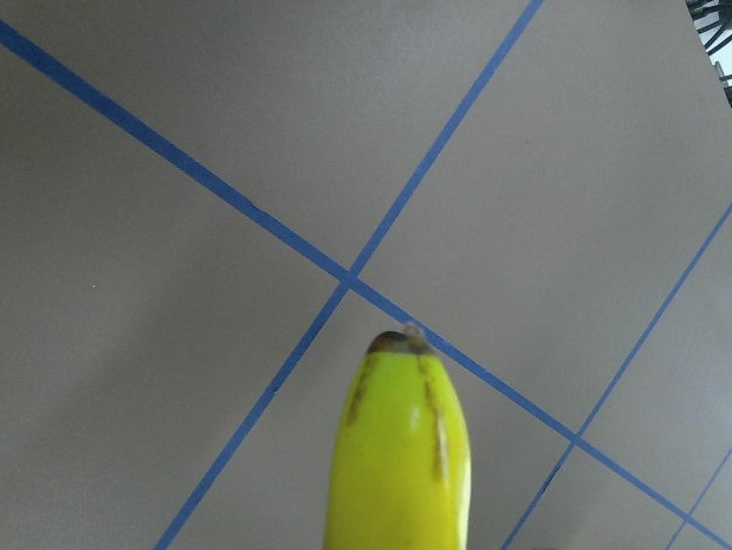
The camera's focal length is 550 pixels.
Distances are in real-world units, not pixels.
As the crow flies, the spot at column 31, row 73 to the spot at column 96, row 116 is 37 millimeters.
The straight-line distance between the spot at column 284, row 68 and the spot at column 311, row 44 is 25 millimeters.
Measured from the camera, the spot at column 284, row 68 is 356 millimeters away.
